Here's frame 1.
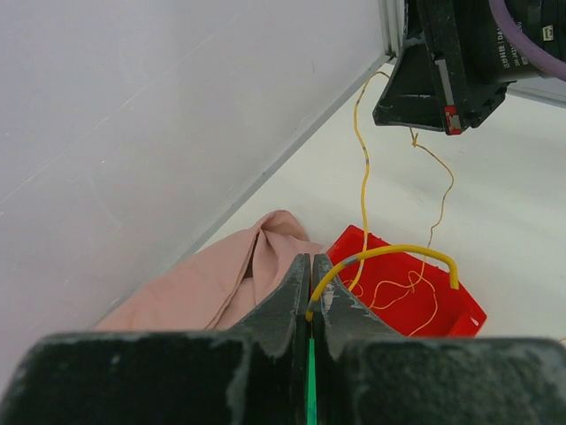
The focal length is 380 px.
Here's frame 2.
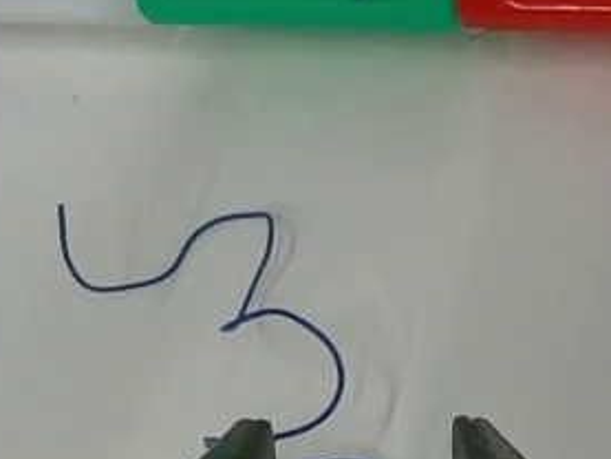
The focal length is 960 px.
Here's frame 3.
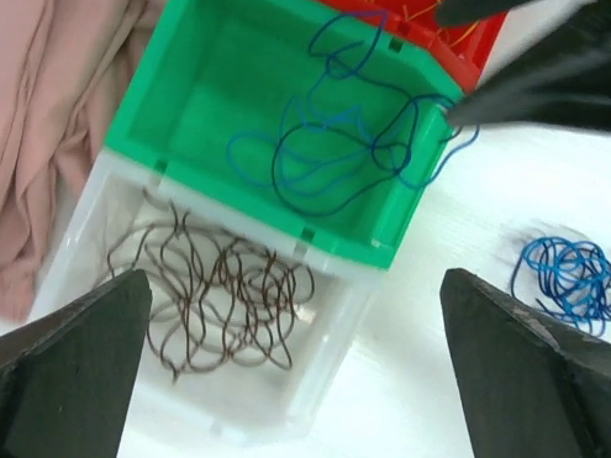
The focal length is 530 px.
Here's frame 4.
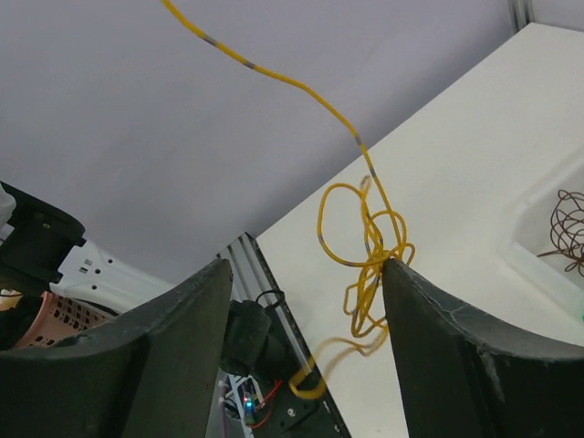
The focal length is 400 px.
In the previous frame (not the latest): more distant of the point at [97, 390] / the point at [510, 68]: The point at [510, 68].
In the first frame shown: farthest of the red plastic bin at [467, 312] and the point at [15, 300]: The point at [15, 300].
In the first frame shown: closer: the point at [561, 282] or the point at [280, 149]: The point at [561, 282].
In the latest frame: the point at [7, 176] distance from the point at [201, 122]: 31.2 cm.
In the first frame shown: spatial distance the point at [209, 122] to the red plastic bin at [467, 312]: 43.4 cm.
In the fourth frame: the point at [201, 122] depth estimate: 69.2 cm.
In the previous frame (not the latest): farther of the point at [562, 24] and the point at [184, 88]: The point at [184, 88].
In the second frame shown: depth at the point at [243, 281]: 32.2 cm.
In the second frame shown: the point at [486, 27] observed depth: 29.0 cm.
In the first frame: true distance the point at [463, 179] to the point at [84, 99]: 50.6 cm.
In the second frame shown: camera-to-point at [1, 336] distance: 36.0 cm.
